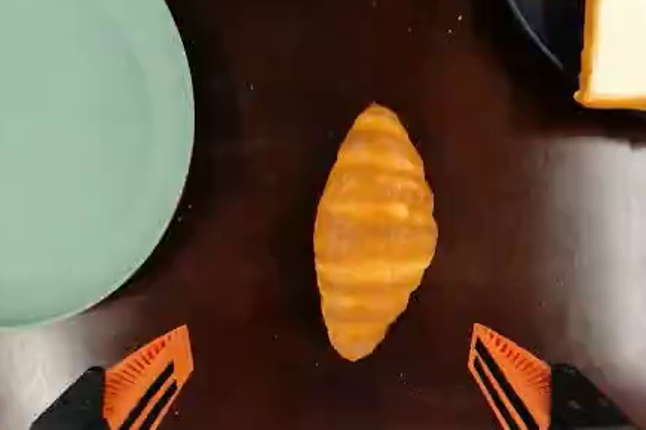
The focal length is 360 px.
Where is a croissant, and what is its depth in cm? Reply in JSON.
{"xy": [374, 229], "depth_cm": 17.9}
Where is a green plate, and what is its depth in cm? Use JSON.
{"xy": [18, 107], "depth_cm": 21.7}
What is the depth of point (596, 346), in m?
0.226
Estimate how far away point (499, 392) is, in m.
0.148
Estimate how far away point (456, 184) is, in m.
0.219
